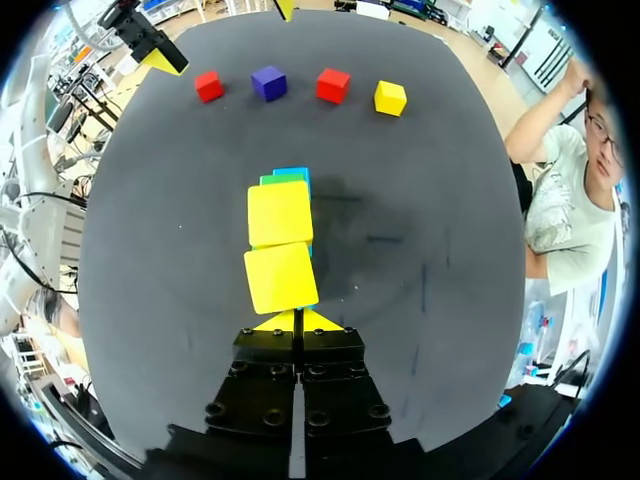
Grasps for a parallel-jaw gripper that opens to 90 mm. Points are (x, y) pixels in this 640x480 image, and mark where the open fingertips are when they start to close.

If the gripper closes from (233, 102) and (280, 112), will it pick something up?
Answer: No

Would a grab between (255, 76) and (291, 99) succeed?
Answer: Yes

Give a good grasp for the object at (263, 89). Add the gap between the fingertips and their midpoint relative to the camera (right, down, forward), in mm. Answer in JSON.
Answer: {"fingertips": [[250, 96], [287, 79]], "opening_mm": 52, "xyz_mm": [-46, -179, 212]}

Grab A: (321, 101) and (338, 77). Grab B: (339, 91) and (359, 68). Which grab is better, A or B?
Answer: A

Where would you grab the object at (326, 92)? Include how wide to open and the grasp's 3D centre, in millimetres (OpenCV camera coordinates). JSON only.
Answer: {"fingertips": [[313, 83], [354, 97]], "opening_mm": 54, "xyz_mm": [31, -172, 210]}

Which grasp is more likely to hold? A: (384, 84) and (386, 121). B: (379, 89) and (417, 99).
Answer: A

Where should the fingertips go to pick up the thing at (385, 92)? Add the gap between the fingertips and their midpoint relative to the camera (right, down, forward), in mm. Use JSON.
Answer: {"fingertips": [[366, 96], [407, 107]], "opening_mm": 54, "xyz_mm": [97, -160, 207]}

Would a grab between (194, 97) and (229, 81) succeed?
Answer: Yes

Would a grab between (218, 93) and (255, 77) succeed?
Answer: No

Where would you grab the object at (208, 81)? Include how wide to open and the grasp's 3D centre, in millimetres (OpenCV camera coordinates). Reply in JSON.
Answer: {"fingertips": [[194, 99], [229, 82]], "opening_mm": 52, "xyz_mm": [-128, -190, 214]}

